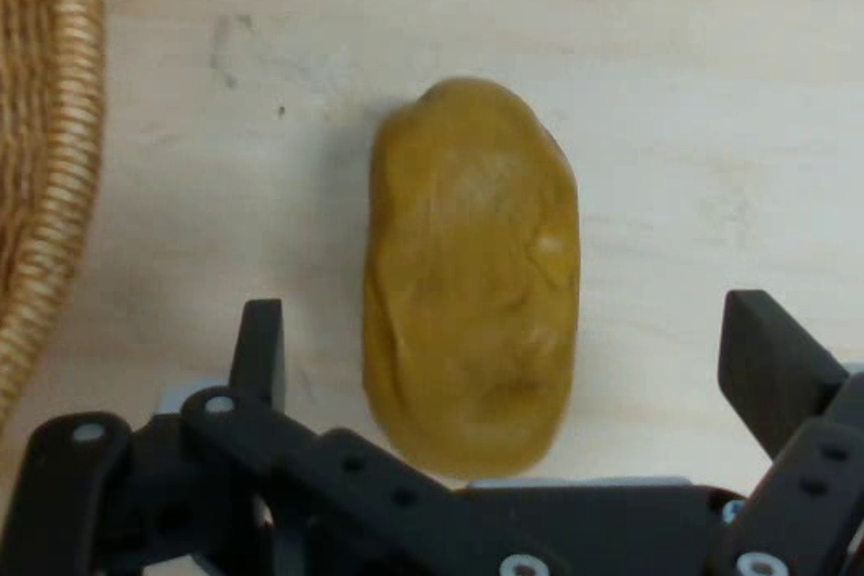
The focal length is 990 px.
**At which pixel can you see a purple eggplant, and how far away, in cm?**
I can't spot any purple eggplant.

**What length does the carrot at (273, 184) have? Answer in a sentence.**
No carrot in view, so I can't say.

